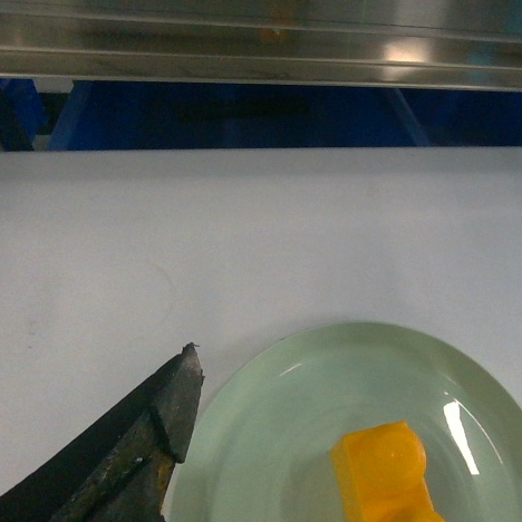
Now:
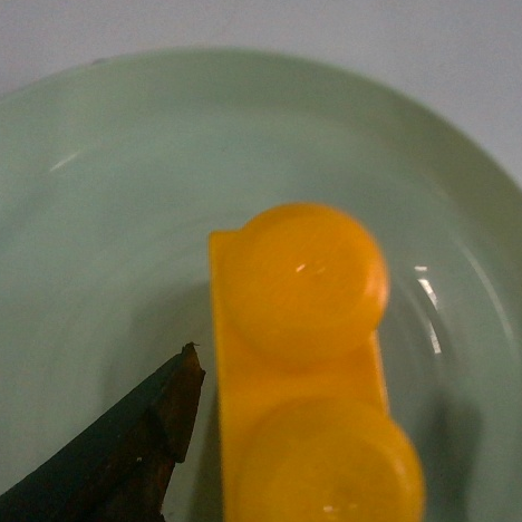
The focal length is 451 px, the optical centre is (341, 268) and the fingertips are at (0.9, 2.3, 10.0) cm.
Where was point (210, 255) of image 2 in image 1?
[345, 447]
